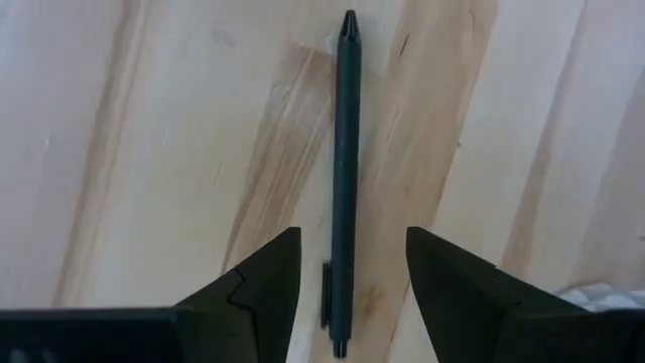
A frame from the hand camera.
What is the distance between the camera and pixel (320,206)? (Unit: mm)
140
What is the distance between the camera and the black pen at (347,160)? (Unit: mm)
133
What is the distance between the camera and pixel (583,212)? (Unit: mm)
171
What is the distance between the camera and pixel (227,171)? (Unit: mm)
129
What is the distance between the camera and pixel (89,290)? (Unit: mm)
124
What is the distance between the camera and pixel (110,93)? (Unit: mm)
117
